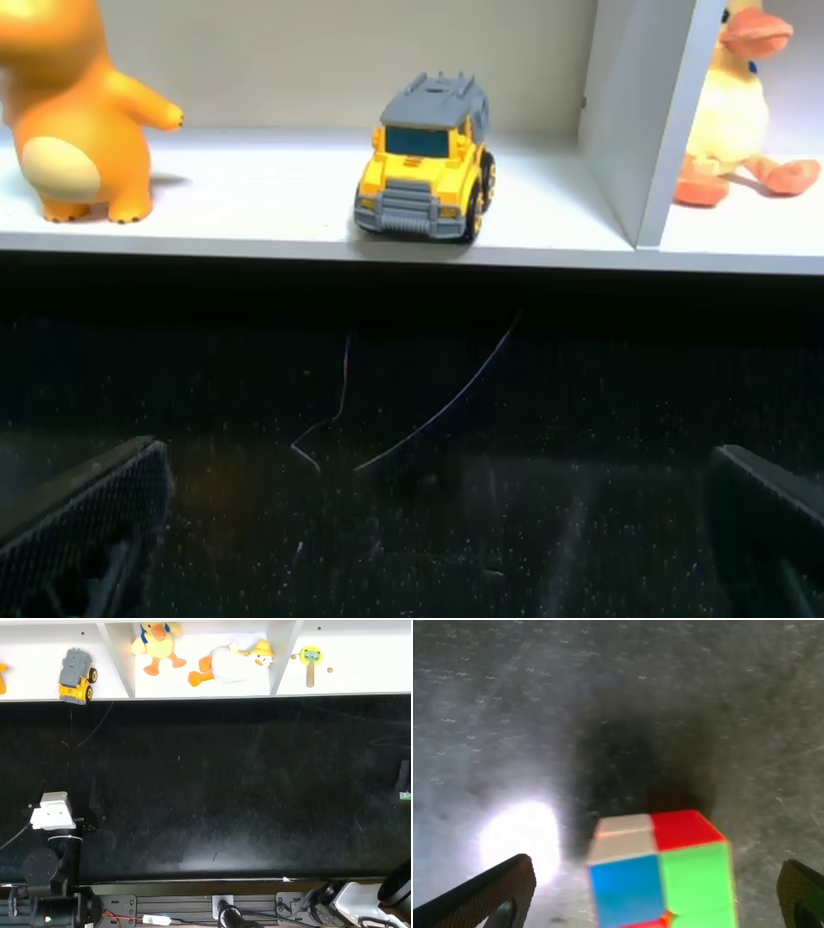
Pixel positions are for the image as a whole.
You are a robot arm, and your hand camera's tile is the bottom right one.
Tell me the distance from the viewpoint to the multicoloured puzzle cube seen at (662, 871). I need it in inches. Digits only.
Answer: 4.1
